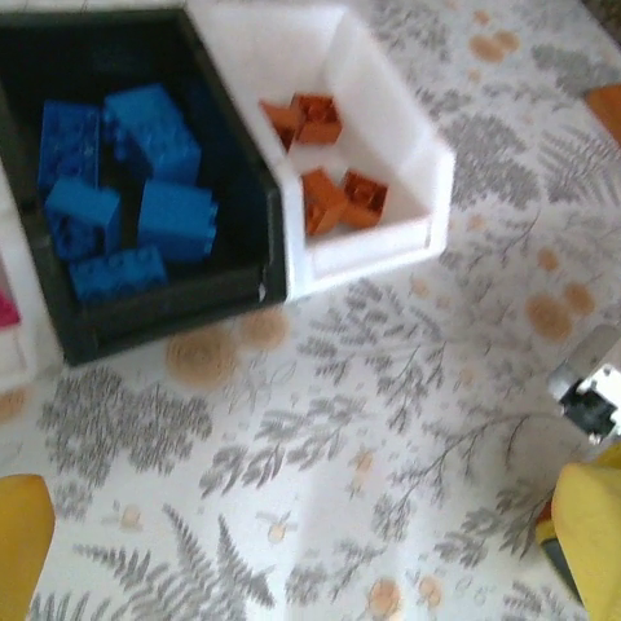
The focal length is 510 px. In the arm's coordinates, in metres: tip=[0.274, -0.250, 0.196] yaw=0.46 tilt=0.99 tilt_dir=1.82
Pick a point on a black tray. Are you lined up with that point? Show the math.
Black tray: at (171, 26)
Where the gripper would land if it went straight down: (191, 553)
Gap right in the picture ≈ -0.044 m
Gap up in the picture ≈ 0.273 m
Picture right, in the arm's axes = (cos(yaw), sin(yaw)) = (cos(0.46), sin(0.46)) = (0.896, 0.444)
Picture up, in the arm's axes = (-sin(yaw), cos(yaw)) = (-0.444, 0.896)
Move = gap right · picture right + gap up · picture up = -0.044 · (0.896, 0.444) + 0.273 · (-0.444, 0.896) = (-0.161, 0.225) m
Target = tip + move = (0.274, -0.250) + (-0.161, 0.225) = (0.113, -0.025) m
Length of the move = √((-0.161)² + 0.225²) = 0.277 m
Lined up (within 0.02 m)? 0.277 ≥ 0.02, so no
